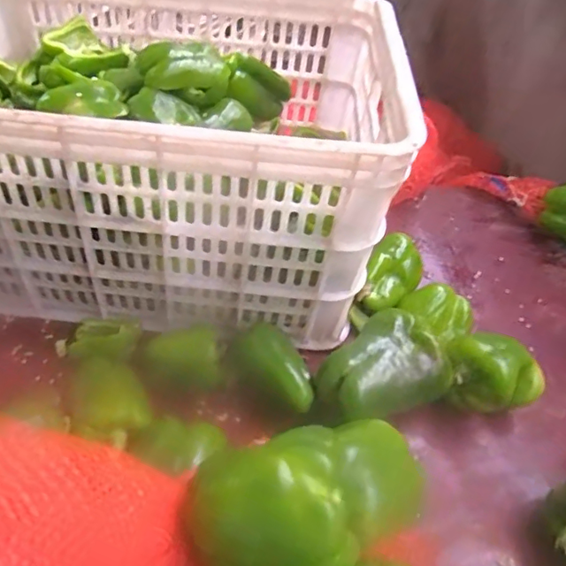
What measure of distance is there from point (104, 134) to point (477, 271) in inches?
21.11

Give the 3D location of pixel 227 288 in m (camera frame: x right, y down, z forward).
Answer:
(-0.062, 0.006, 0.557)

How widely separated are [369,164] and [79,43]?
41.5 cm

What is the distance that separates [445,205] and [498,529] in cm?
47.8

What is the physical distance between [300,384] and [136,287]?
0.689 ft

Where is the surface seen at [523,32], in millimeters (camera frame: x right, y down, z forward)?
(705, -749, 1628)

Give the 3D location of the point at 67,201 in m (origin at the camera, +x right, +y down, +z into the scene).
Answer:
(-0.207, -0.079, 0.478)

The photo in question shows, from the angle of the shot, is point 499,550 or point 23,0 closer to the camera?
point 499,550

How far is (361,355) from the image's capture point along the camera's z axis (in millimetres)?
545

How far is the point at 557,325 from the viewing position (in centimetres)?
71.1

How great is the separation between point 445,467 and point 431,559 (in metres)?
0.094

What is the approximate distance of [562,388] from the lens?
64.9 cm

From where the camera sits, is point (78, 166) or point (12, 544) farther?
point (78, 166)

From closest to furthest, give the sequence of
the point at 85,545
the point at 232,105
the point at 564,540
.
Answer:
the point at 85,545, the point at 564,540, the point at 232,105

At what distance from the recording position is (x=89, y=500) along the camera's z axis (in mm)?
259

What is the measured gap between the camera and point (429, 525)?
0.522m

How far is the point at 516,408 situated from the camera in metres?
0.600

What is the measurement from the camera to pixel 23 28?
2.218ft

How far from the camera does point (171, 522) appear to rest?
322mm

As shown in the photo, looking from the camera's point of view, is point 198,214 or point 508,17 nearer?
point 198,214

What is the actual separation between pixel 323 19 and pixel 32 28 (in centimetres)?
39.5

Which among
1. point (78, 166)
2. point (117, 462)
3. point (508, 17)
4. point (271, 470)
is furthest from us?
point (508, 17)

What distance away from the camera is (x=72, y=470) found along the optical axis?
25.8cm
